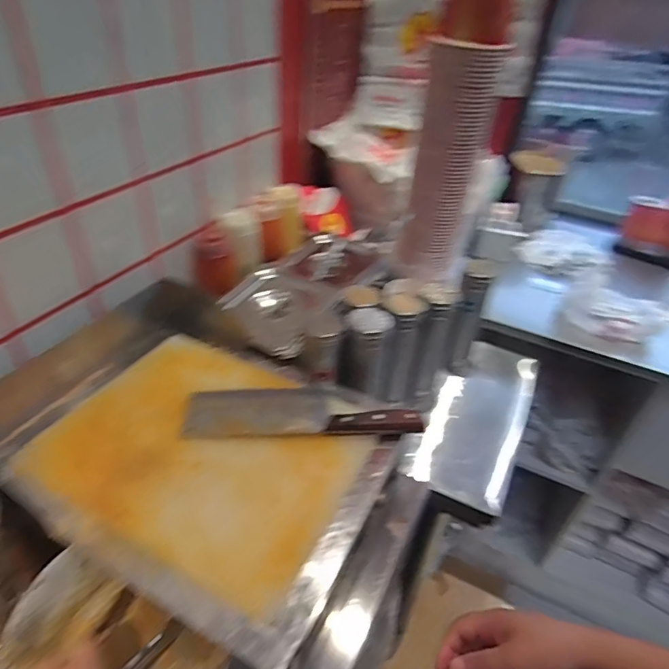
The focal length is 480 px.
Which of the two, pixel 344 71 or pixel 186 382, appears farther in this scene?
pixel 344 71

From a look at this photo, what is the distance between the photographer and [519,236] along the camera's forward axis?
1185 millimetres

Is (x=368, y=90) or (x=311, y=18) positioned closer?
(x=311, y=18)

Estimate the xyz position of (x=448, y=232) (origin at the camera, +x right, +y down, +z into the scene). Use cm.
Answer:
(22.1, -19.8, 92.9)

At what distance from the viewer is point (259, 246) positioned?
885mm

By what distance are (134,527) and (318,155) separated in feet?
2.721

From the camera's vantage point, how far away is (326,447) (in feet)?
1.900

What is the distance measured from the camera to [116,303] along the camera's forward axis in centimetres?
67.3

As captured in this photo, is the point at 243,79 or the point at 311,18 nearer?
the point at 243,79

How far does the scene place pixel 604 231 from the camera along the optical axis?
4.129 ft

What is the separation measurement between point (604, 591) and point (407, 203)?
45.16 inches

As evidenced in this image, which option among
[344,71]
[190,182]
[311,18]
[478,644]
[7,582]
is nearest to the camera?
[478,644]

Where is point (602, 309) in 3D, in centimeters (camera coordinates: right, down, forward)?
(52.0, -4.9, 92.7)

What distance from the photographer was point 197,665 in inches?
19.43

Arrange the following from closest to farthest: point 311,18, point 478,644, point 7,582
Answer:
point 478,644 < point 7,582 < point 311,18

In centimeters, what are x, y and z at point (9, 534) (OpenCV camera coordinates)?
(-32.3, 19.9, 47.6)

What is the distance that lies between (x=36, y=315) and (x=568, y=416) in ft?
3.330

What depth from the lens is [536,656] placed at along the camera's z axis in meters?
0.383

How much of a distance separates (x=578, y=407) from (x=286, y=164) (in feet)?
2.710

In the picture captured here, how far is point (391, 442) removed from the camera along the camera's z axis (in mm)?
602

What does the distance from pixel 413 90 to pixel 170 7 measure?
0.633 metres

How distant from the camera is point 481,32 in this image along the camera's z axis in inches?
28.87

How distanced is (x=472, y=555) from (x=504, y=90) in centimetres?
121.6
